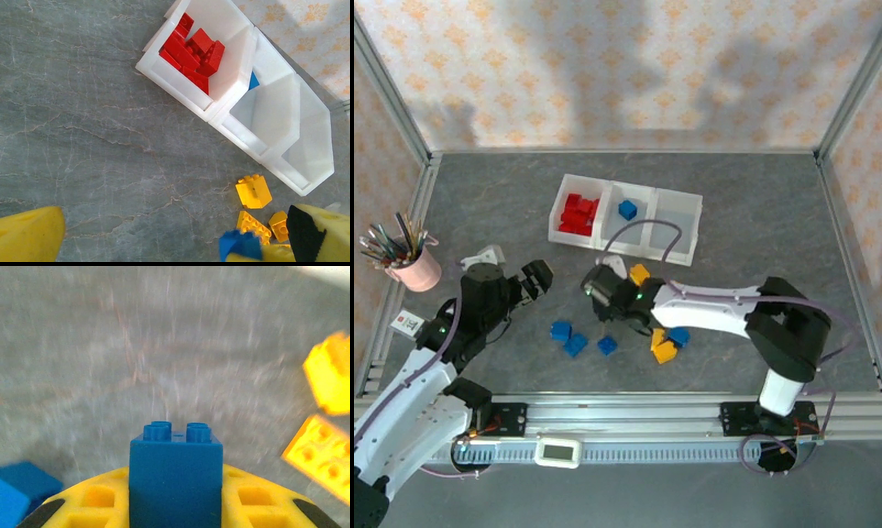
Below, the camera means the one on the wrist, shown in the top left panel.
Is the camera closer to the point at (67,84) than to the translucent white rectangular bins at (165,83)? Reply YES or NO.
YES
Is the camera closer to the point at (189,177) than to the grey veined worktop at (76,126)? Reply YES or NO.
NO
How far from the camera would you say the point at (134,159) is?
The camera is 26.0 centimeters from the point at (134,159).
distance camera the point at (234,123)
The depth is 31.9 centimeters.
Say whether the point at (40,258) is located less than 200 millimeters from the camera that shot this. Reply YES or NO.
YES
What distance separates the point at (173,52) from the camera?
32.0 centimeters.
